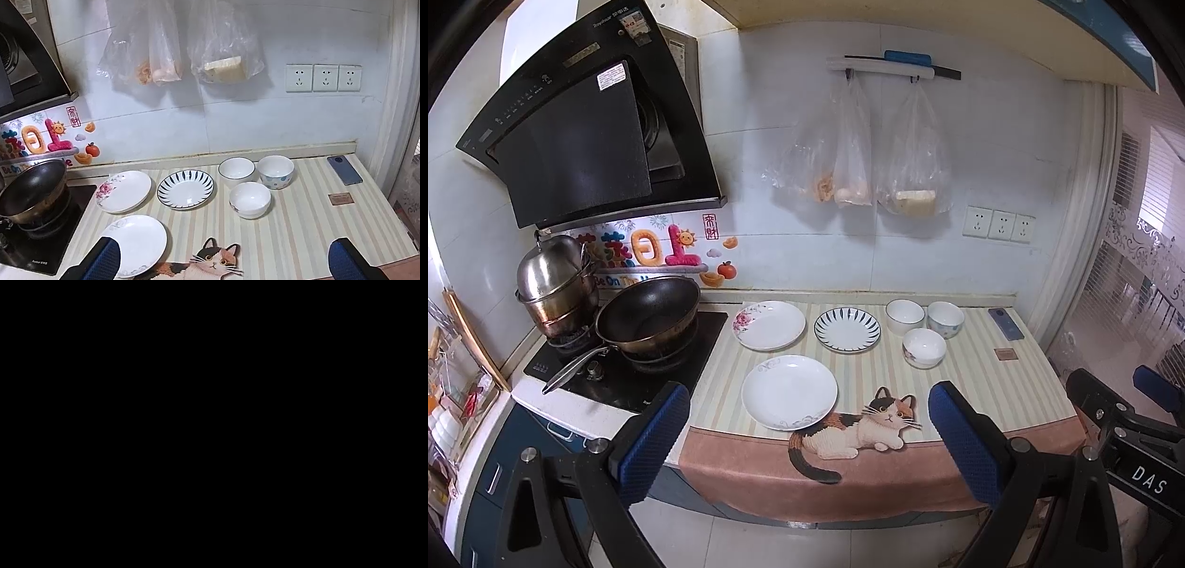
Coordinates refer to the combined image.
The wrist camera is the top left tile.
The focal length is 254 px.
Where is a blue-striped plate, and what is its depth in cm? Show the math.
Pixel: (186, 189)
Edge pixels: (157, 190), (214, 190)
Span in pixels = 214 - 157 = 57 px
Physical span ≈ 18.4 cm
Distance from the camera = focal length * physical span / span in pixels = 254 * 18.4 / 57 = 82.0 cm
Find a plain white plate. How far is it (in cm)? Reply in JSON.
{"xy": [138, 243], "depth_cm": 63.6}
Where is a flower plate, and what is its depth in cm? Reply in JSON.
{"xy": [123, 191], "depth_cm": 82.5}
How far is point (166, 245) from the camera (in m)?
0.627
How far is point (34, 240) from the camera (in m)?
0.641
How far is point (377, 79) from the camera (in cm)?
70.1
